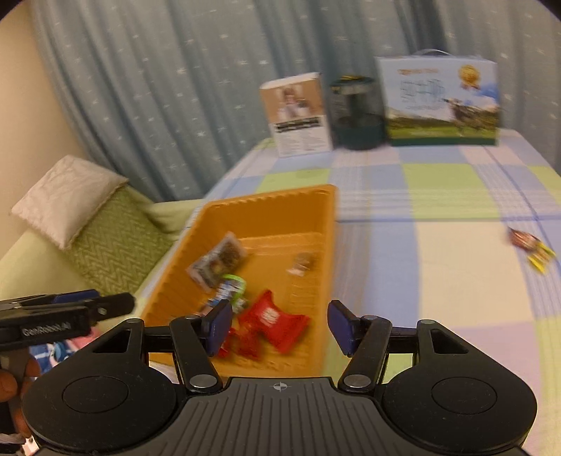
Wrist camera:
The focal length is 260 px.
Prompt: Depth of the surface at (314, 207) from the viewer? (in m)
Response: 0.374m

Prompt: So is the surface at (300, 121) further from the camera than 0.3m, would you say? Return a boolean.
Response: true

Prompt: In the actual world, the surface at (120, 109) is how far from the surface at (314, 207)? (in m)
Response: 1.165m

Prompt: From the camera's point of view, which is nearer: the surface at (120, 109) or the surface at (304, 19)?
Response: the surface at (304, 19)

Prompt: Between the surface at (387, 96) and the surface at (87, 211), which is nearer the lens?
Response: the surface at (387, 96)

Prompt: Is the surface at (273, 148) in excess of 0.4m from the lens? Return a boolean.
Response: true

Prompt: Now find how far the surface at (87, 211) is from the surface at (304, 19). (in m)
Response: 1.019m

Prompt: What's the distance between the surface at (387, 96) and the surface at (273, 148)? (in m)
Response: 0.350m

